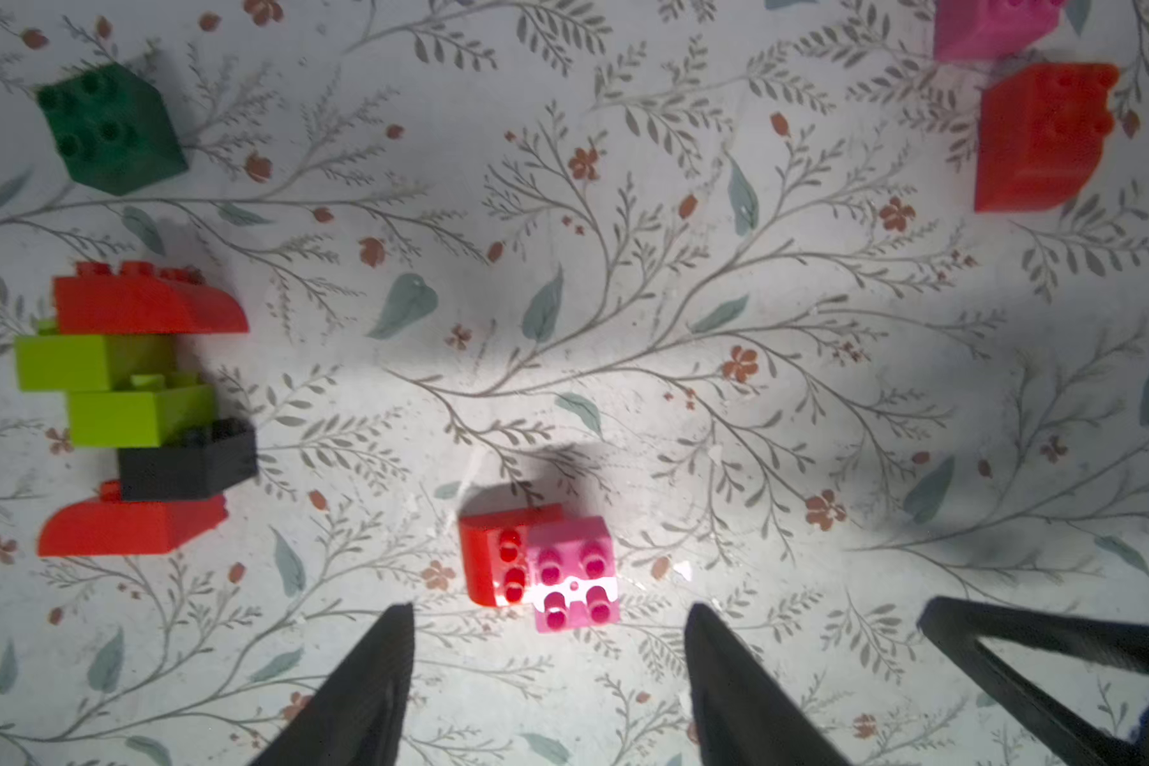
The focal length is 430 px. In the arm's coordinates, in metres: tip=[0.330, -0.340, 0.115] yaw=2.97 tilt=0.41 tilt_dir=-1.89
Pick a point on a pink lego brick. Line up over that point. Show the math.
Pink lego brick: at (572, 565)
Spot straight below the gripper: (529, 486)
Gap right in the image ≈ 0.014 m
Gap up in the image ≈ -0.016 m
Image right, in the arm's axes = (cos(yaw), sin(yaw)) = (cos(2.97), sin(2.97)) = (-0.985, 0.171)
Image up, in the arm's axes = (-sin(yaw), cos(yaw)) = (-0.171, -0.985)
Move = gap right * image right + gap up * image up = 0.014 * (-0.985, 0.171) + (-0.016) * (-0.171, -0.985) = (-0.011, 0.018) m
Target = tip + move = (0.330, -0.340) + (-0.011, 0.018) = (0.319, -0.322) m
Distance to move = sqrt((-0.011)^2 + 0.018^2) = 0.021 m
Lined up to begin with (within 0.02 m)? 0.021 >= 0.02, so no
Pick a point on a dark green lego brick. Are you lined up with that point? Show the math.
Dark green lego brick: at (104, 110)
Spot straight below the gripper: (529, 486)
Gap right in the image ≈ -0.159 m
Gap up in the image ≈ 0.142 m
Image right, in the arm's axes = (cos(yaw), sin(yaw)) = (cos(2.97), sin(2.97)) = (-0.985, 0.171)
Image up, in the arm's axes = (-sin(yaw), cos(yaw)) = (-0.171, -0.985)
Move = gap right * image right + gap up * image up = -0.159 * (-0.985, 0.171) + 0.142 * (-0.171, -0.985) = (0.132, -0.167) m
Target = tip + move = (0.330, -0.340) + (0.132, -0.167) = (0.462, -0.507) m
Distance to move = sqrt(0.132^2 + (-0.167)^2) = 0.213 m
Lined up (within 0.02 m)? 0.213 >= 0.02, so no
